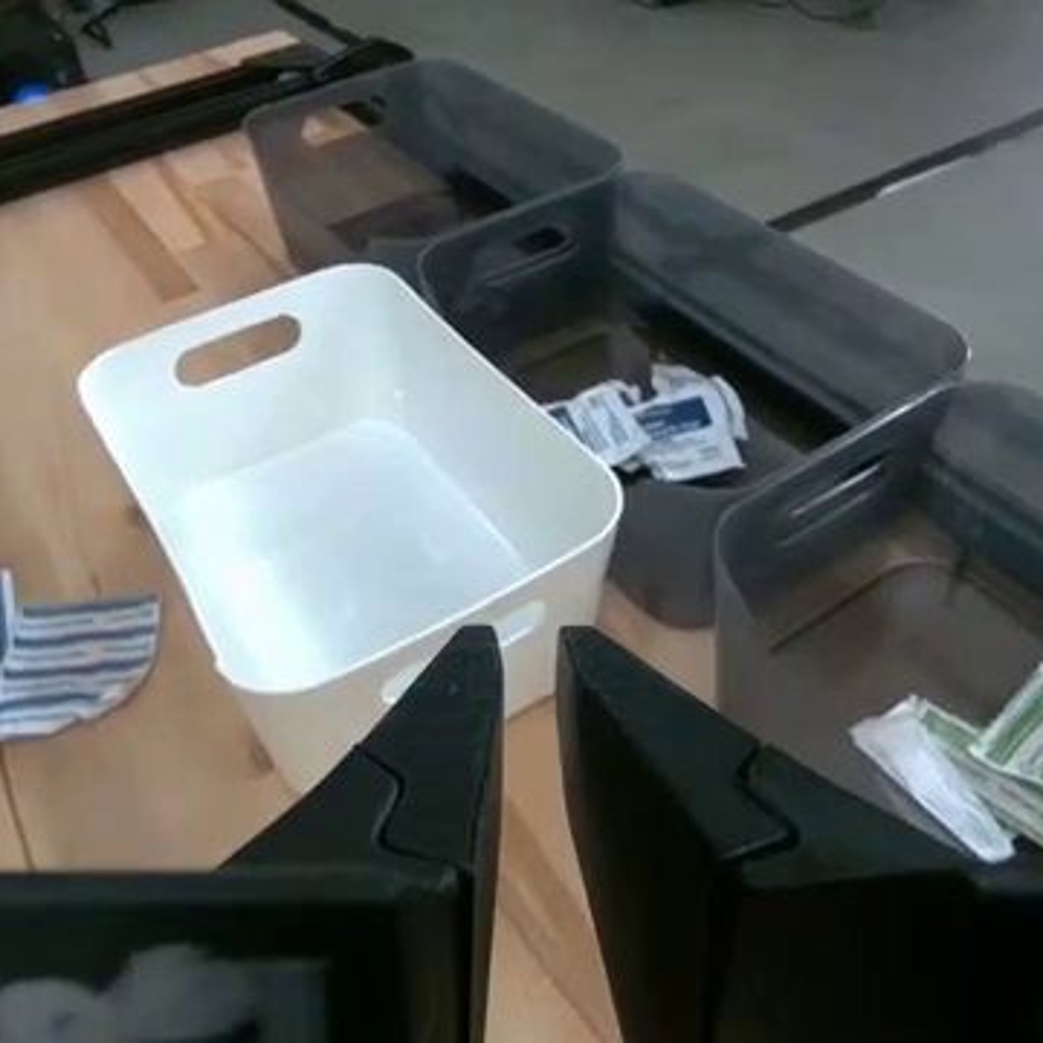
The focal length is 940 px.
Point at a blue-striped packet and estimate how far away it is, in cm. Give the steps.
Pixel: (79, 653)
Edge pixels: (1, 676), (151, 661)
Span in pixels = sqrt((151 - 1)**2 + (676 - 661)**2) = 151 px
Real span ~ 5.8 cm
Distance = focal length * real span / span in pixels = 940 * 5.8 / 151 = 36.1 cm
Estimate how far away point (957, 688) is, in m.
0.326
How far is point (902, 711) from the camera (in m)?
0.311
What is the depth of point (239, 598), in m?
0.385
